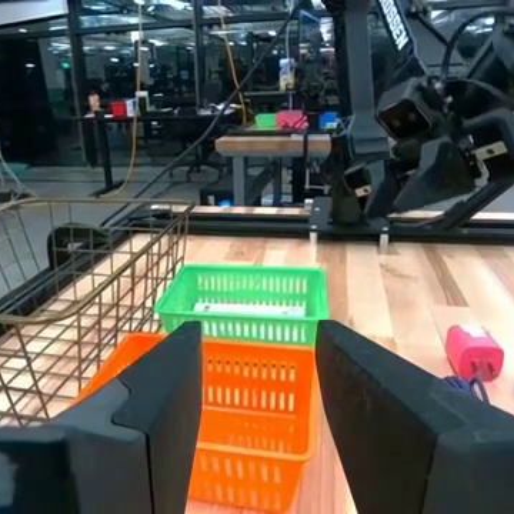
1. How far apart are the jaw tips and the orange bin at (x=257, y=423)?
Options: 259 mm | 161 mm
259 mm
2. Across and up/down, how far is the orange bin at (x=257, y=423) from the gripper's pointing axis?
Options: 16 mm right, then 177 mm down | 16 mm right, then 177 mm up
16 mm right, then 177 mm down
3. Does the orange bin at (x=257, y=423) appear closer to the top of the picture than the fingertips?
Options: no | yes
no
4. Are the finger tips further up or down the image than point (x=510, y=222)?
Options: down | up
down
